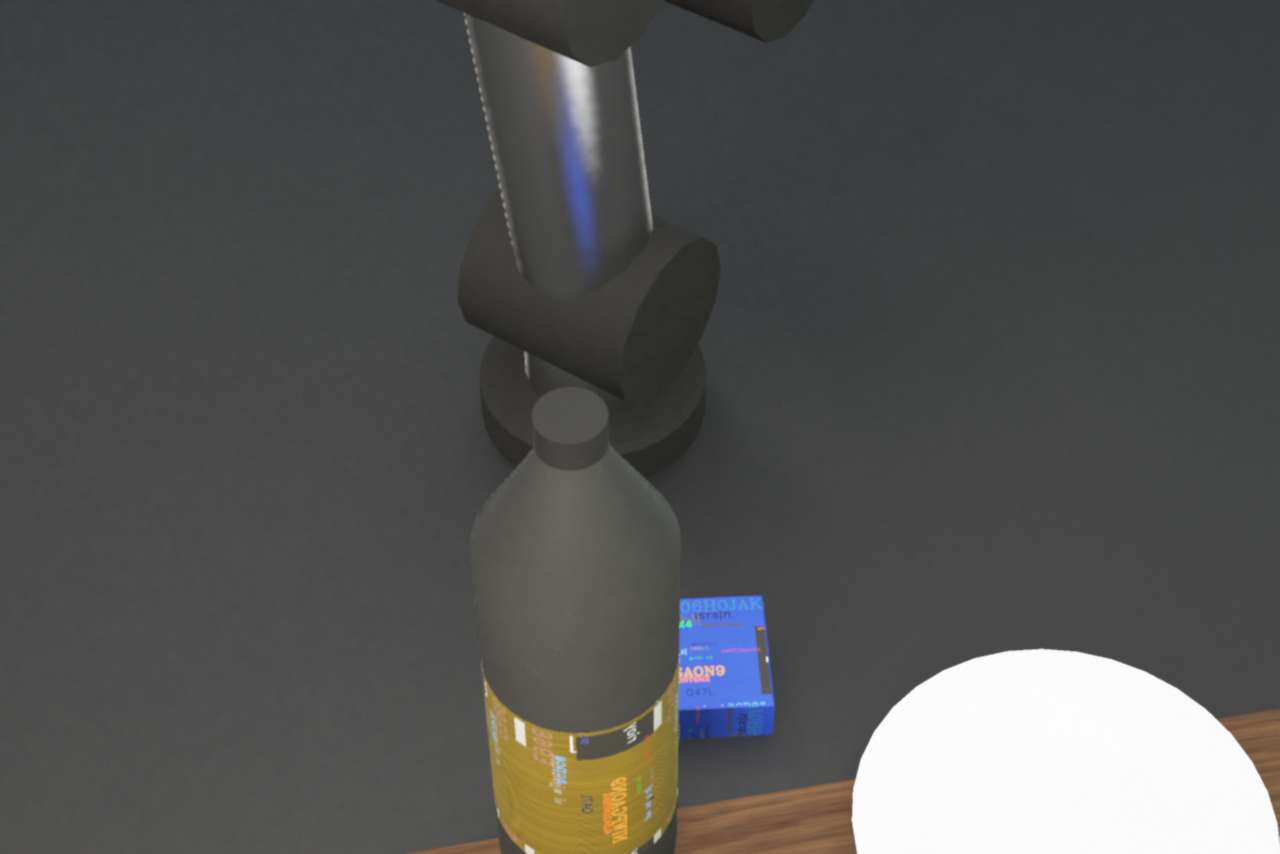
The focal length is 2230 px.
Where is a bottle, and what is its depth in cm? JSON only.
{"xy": [579, 642], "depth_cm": 90.8}
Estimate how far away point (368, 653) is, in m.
1.177
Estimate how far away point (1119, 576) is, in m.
1.208
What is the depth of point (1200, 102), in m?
1.469
